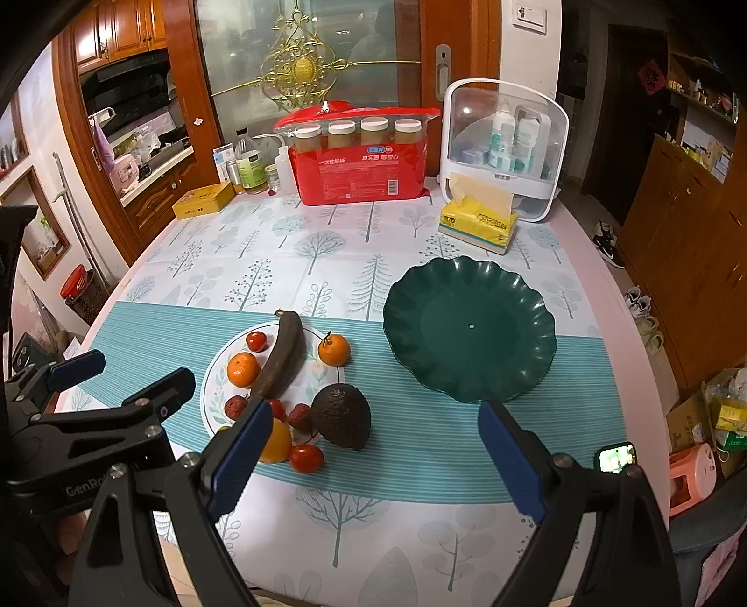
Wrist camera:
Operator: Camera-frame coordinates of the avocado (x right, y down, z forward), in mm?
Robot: (-32, 86, 259)
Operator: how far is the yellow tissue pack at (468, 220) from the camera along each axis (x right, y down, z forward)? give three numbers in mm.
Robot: (164, -178, 461)
